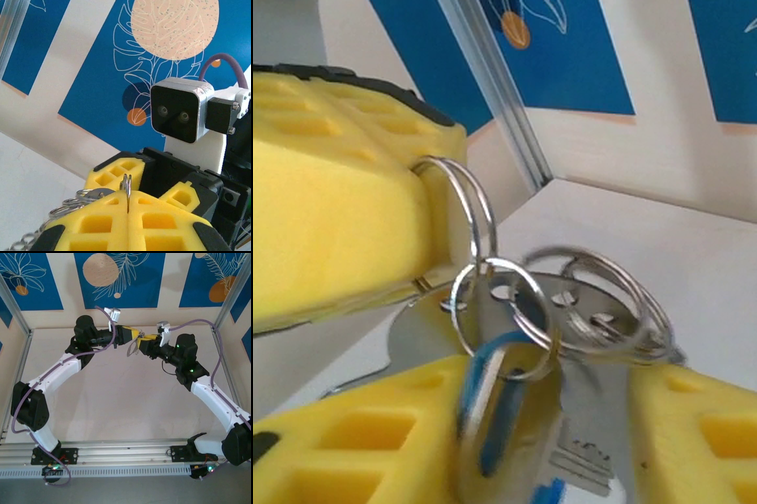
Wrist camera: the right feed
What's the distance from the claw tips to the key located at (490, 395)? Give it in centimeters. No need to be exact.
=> 2 cm.
